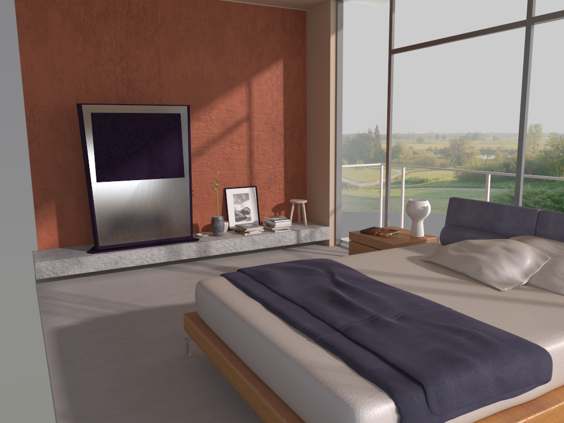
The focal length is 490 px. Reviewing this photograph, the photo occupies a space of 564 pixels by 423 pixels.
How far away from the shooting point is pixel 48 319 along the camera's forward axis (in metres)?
4.12

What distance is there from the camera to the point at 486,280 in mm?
3100

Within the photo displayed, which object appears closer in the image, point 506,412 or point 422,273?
point 506,412

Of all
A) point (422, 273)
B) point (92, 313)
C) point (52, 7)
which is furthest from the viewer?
point (52, 7)

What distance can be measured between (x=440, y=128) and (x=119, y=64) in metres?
18.9

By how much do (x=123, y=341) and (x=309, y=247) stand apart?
3343 mm

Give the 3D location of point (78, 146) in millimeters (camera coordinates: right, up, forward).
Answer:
(-2280, 725, 5473)

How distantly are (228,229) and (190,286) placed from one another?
5.00 ft

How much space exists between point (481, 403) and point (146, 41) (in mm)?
5169

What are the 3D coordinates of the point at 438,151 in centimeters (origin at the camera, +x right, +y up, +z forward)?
(714, 275, 2227)

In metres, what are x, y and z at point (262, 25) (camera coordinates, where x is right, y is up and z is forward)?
(-0.25, 2.41, 6.32)

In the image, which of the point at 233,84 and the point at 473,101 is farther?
the point at 473,101

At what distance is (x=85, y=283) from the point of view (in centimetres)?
510

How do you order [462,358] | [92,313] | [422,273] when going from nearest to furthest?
[462,358]
[422,273]
[92,313]

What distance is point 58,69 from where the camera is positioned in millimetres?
5272

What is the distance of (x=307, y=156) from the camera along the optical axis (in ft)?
22.7

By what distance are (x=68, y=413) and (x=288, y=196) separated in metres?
4.52

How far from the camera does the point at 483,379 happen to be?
1976 mm

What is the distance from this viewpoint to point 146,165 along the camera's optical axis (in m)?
5.43

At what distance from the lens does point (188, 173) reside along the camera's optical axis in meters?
5.67

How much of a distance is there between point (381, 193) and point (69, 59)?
429cm

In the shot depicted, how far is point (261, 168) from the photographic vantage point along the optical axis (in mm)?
6598

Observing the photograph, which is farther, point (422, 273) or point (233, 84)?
point (233, 84)
